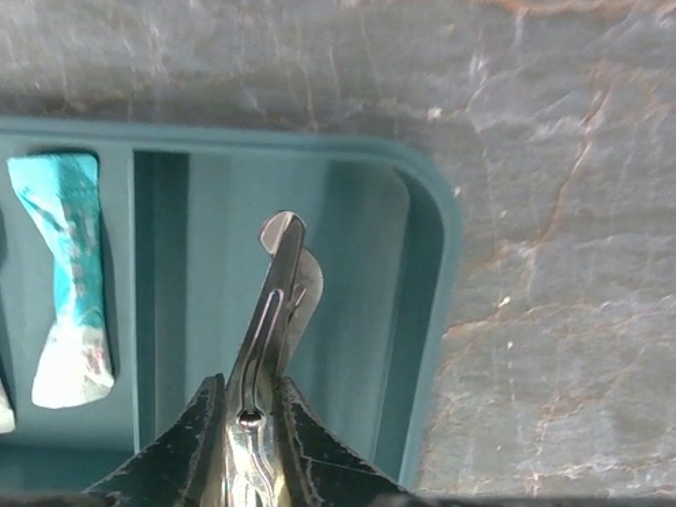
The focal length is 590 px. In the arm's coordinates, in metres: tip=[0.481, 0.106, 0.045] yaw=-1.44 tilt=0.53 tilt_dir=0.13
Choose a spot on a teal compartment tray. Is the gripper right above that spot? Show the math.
Teal compartment tray: at (196, 183)
Going straight down, the gripper lands at: (249, 388)
Offset right in the image ≈ -0.015 m
Offset up in the image ≈ 0.047 m
Image right, in the arm's axes = (cos(yaw), sin(yaw)) = (cos(-1.44), sin(-1.44)) = (0.130, -0.991)
Image up, in the arm's axes = (-sin(yaw), cos(yaw)) = (0.991, 0.130)
Move = offset right × image right + offset up × image up = -0.015 × (0.130, -0.991) + 0.047 × (0.991, 0.130) = (0.045, 0.021) m
New position = tip + move = (0.481, 0.106) + (0.045, 0.021) = (0.526, 0.127) m
Length of the move = √(0.045² + 0.021²) = 0.050 m
Lined up (within 0.02 m)? 0.050 ≥ 0.02, so no
